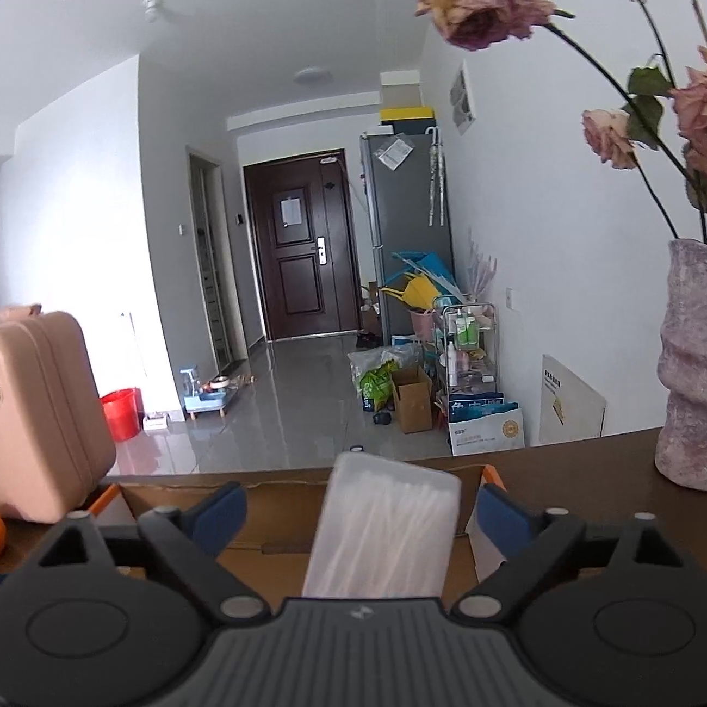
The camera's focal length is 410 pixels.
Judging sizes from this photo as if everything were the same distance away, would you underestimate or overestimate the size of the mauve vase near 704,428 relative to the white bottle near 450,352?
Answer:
Overestimate
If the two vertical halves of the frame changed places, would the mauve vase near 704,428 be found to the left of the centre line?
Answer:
Yes
